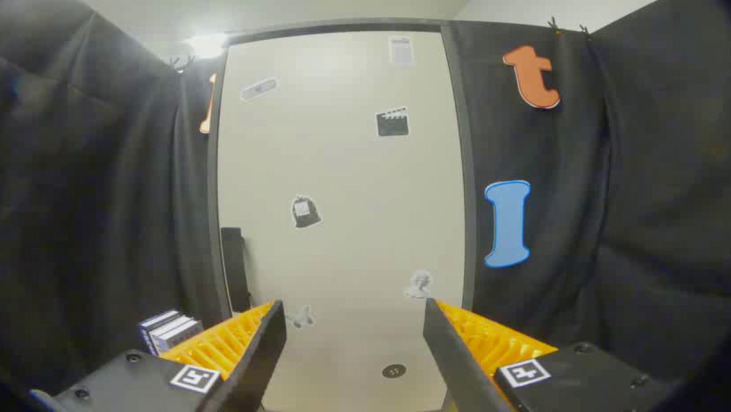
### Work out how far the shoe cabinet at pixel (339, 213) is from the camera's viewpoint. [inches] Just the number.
17.4

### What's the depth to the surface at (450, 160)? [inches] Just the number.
17.7

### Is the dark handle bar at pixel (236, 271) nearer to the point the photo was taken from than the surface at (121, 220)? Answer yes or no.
yes

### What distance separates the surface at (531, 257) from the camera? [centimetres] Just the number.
85.1

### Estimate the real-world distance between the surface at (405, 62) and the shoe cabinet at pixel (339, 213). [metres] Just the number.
0.314

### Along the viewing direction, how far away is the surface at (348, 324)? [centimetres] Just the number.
45.0

